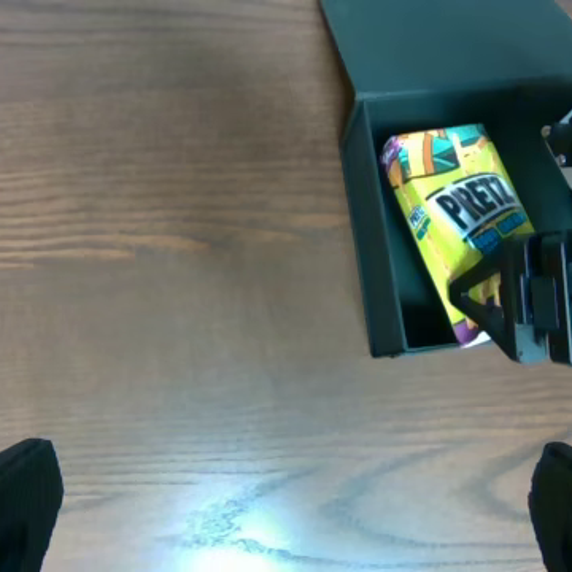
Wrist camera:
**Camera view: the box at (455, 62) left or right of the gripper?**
Right.

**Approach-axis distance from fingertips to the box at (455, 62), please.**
352 millimetres.

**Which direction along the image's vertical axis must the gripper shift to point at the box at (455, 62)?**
Up.

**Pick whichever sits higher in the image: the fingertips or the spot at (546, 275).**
The spot at (546, 275).

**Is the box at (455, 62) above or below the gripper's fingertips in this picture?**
Above.

